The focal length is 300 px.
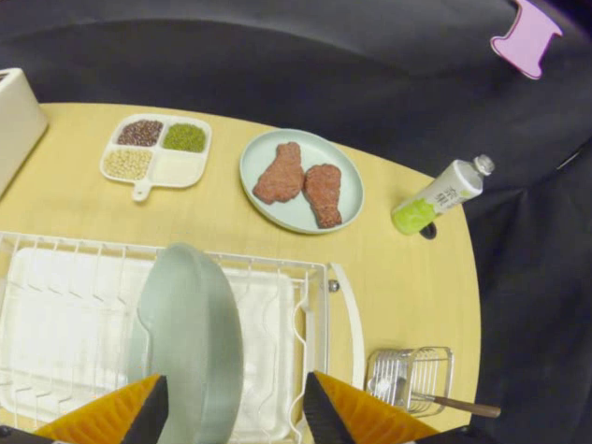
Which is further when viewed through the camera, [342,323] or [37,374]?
[342,323]

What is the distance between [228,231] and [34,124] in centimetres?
38.6

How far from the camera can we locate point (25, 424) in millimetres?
162

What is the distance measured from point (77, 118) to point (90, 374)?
1.690ft

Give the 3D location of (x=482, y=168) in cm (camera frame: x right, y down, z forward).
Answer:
(27.5, -9.9, 37.1)

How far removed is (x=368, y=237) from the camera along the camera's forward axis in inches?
19.73

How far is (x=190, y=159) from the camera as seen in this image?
1.450 ft

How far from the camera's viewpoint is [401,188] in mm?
604

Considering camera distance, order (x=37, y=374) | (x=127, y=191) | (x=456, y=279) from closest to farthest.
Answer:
(x=37, y=374)
(x=127, y=191)
(x=456, y=279)

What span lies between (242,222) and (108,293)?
0.216 meters

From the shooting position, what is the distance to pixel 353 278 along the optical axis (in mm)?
452

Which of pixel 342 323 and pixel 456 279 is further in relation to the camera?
pixel 456 279

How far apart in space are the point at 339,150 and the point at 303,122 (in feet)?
0.534

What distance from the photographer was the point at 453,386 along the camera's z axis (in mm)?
419

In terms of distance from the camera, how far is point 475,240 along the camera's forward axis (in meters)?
0.958

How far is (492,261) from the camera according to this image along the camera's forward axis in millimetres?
865

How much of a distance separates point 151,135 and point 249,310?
360 mm

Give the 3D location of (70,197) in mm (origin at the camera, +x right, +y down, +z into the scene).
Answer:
(-324, -55, 352)

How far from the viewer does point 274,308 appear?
0.372m

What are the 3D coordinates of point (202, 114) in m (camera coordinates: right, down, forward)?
(-0.165, -0.241, 0.522)

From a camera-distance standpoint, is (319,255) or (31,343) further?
(319,255)

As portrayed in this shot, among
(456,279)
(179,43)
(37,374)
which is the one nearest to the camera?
(37,374)

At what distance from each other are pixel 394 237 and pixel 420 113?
1.151 ft
